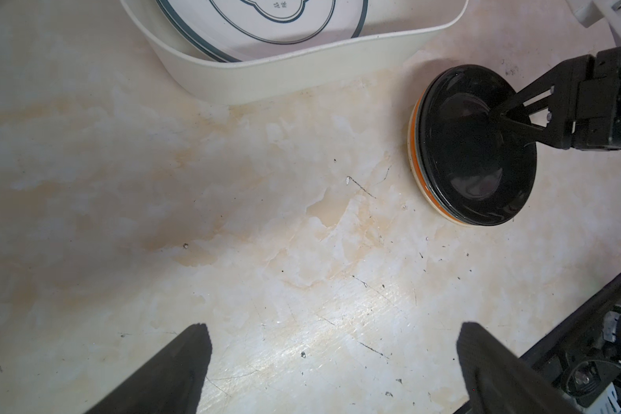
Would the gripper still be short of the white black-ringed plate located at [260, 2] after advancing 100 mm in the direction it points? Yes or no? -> yes
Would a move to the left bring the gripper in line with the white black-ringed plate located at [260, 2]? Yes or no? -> yes
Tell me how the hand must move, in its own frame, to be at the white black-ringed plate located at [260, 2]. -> 57 mm to the left; 122 mm up; 212 mm forward
